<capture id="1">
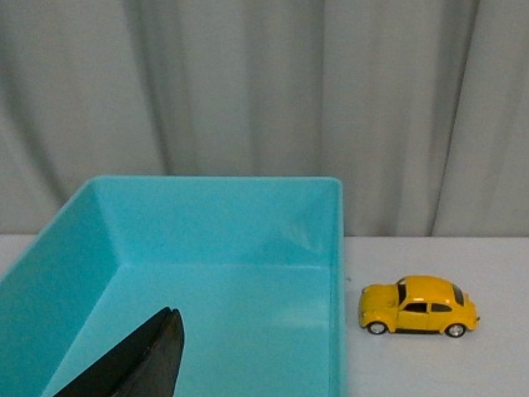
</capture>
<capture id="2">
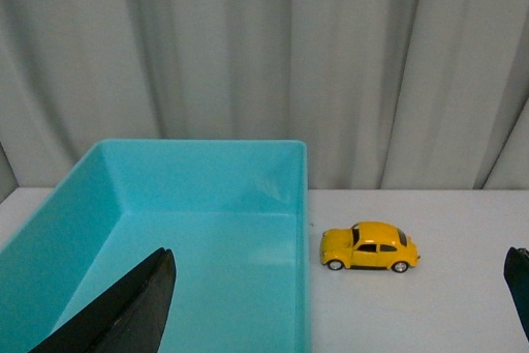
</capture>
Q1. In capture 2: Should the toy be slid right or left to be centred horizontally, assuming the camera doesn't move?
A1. left

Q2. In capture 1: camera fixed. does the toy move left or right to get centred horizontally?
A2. left

